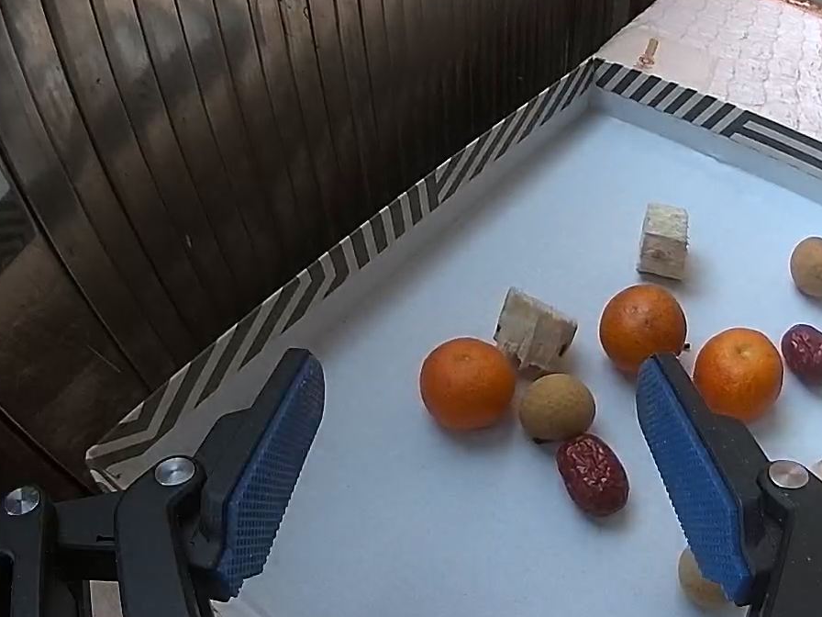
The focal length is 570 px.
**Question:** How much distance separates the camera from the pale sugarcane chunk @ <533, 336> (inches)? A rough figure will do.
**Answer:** ~8 in

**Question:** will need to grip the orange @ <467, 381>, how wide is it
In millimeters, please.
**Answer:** ~31 mm

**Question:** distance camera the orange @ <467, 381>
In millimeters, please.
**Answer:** ~177 mm

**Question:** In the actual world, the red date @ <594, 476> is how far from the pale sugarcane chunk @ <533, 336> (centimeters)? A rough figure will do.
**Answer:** ~5 cm

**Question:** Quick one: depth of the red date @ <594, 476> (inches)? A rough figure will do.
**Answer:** ~6 in

